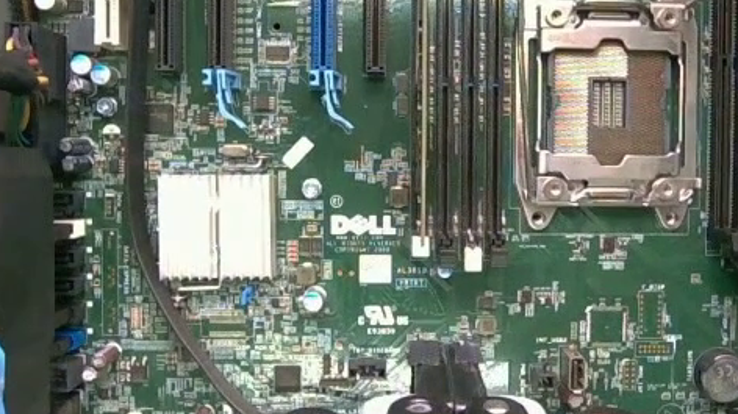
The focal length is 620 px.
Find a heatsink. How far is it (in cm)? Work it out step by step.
Location: (214, 216)
Edge pixels: (158, 227), (274, 227)
Size in pixels = 274 - 158 = 116 px
True size ≈ 4.5 cm
Depth = focal length · true size / size in pixels = 620 · 4.5 / 116 = 24.1 cm
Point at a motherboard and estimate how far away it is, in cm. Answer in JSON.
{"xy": [457, 110], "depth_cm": 25.2}
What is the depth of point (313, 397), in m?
0.253
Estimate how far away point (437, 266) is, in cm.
25.0
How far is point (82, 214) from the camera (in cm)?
24.8
